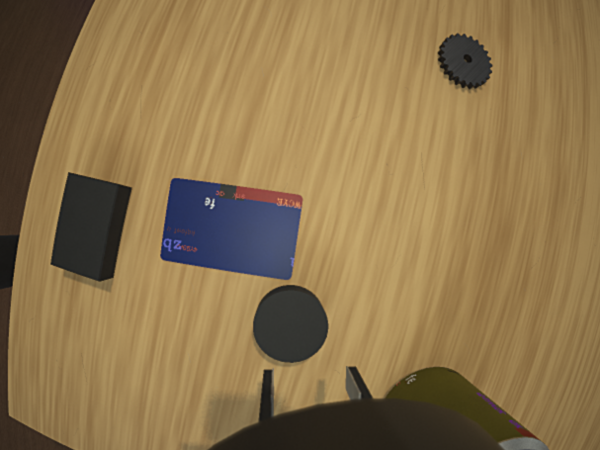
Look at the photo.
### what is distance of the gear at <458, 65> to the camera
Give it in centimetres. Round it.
Around 23 cm

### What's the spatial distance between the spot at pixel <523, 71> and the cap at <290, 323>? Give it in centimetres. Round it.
Around 26 cm

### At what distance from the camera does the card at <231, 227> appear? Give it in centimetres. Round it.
Around 23 cm

